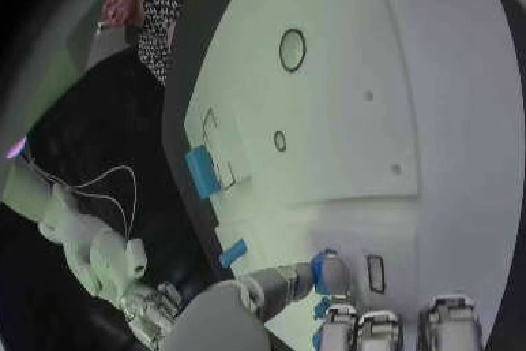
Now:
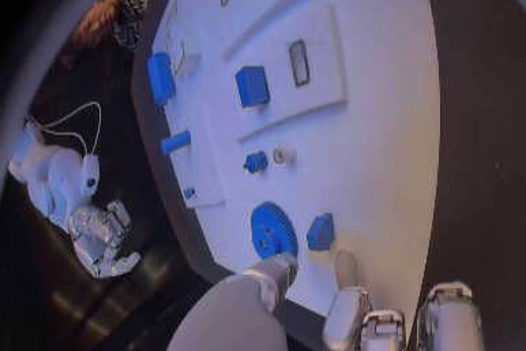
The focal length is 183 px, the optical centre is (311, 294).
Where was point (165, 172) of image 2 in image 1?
[209, 237]
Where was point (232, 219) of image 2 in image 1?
[290, 317]
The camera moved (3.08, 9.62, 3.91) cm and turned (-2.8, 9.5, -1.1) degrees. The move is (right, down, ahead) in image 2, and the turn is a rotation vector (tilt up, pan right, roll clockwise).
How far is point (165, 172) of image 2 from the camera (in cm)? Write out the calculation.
Same point in image 1: (209, 237)
Lens distortion: too large to triangulate
Depth: about 32.7 cm
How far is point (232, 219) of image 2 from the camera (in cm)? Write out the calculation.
Same point in image 1: (290, 317)
Lens distortion: too large to triangulate
Depth: about 23.0 cm
